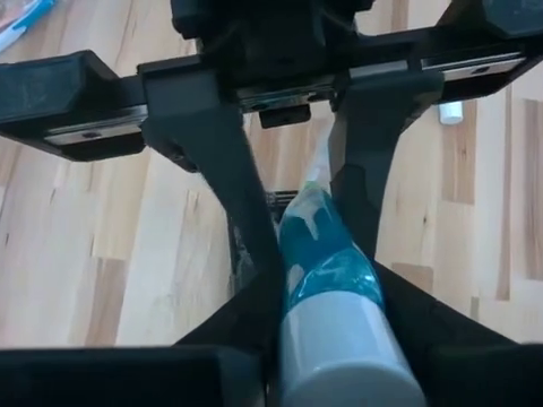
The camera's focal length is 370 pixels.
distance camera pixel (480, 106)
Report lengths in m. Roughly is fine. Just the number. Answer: 0.42
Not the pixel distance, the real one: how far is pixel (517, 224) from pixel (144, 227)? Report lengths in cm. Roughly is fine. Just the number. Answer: 40
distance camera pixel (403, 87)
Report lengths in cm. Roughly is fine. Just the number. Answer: 11
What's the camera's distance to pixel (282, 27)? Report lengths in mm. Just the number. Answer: 107
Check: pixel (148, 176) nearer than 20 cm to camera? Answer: no
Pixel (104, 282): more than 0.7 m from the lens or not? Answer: no
